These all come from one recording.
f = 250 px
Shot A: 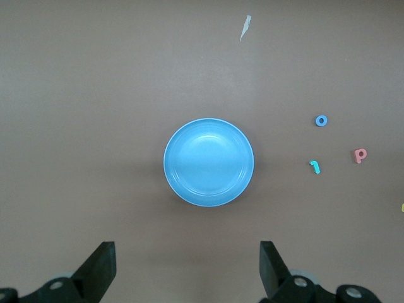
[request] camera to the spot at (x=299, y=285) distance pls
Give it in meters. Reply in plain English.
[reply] Relative to the camera, the spot at (x=299, y=285) sits at a depth of 0.102 m.
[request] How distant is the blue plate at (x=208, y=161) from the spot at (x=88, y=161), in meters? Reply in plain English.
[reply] The 3D distance between the spot at (x=88, y=161) and the blue plate at (x=208, y=161) comes to 0.276 m.
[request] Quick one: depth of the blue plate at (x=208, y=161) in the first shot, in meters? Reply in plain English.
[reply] From where the picture was taken, the blue plate at (x=208, y=161) in the first shot is about 0.553 m away.
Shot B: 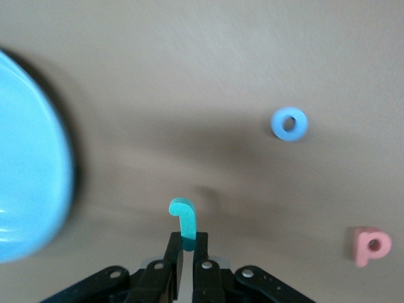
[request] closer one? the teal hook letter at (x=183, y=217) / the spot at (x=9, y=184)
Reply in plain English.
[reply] In the depth comparison of the teal hook letter at (x=183, y=217) and the spot at (x=9, y=184), the closer one is the teal hook letter at (x=183, y=217).
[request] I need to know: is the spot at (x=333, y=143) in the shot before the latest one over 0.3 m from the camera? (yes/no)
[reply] yes
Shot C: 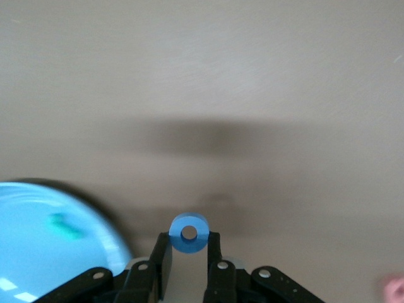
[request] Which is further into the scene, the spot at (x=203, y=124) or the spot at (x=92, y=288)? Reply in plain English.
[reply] Comparing the spot at (x=92, y=288) and the spot at (x=203, y=124), the more distant object is the spot at (x=203, y=124).
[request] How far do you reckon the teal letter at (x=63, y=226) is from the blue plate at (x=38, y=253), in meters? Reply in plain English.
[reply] From the teal letter at (x=63, y=226) to the blue plate at (x=38, y=253) it is 0.045 m.
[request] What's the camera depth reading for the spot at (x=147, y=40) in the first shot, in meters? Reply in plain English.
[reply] Relative to the camera, the spot at (x=147, y=40) in the first shot sits at a depth of 0.517 m.
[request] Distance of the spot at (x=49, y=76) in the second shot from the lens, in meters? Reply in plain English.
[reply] The spot at (x=49, y=76) in the second shot sits 0.197 m from the camera.
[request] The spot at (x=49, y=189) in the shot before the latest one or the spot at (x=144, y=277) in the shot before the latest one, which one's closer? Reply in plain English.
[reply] Weighing the spot at (x=144, y=277) in the shot before the latest one against the spot at (x=49, y=189) in the shot before the latest one for camera distance, the nearer is the spot at (x=144, y=277) in the shot before the latest one.
